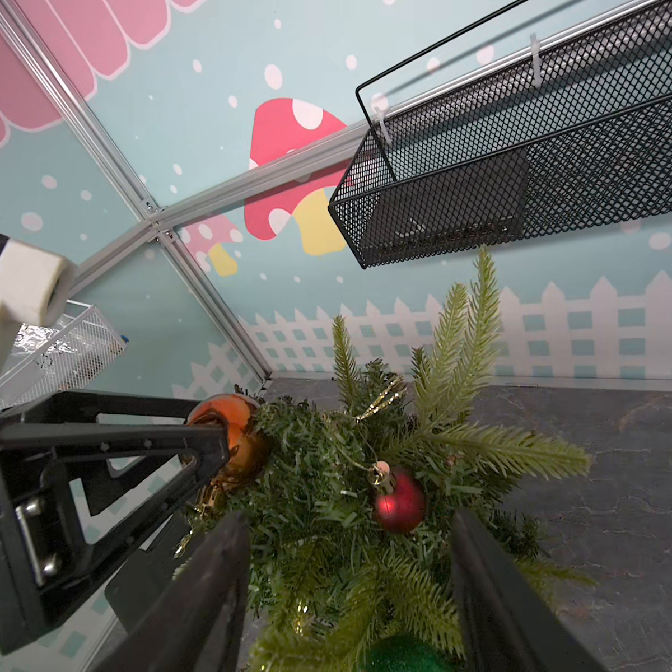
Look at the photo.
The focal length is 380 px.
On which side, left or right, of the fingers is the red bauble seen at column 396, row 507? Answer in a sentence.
With the gripper as reference, the red bauble seen at column 396, row 507 sits to the right.

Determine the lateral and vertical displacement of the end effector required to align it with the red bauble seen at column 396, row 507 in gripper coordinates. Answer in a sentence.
Aligning the claw with the red bauble seen at column 396, row 507 in the tool frame takes 1.9 centimetres to the right and 6.1 centimetres down.

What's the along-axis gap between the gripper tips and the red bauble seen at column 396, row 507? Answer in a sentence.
Projected onto the approach axis, the distance from the fingertips to the red bauble seen at column 396, row 507 comes to 6.0 centimetres.

